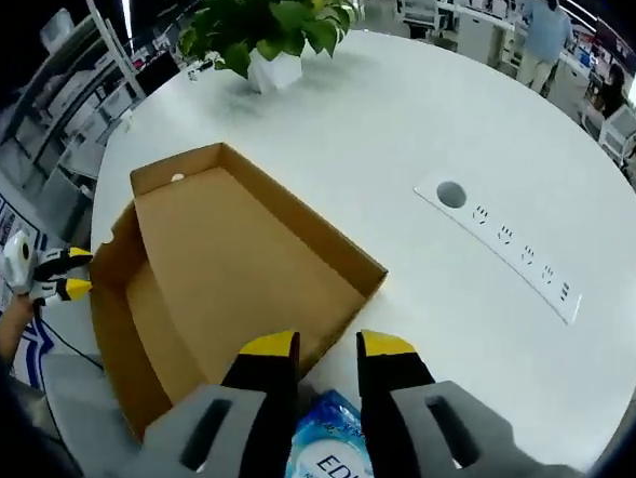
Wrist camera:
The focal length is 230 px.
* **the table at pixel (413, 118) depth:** 12.4 in
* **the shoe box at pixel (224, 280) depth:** 7.4 in
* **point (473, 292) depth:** 7.5 in
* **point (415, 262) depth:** 8.7 in
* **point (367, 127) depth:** 12.6 in
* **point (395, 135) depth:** 11.9 in
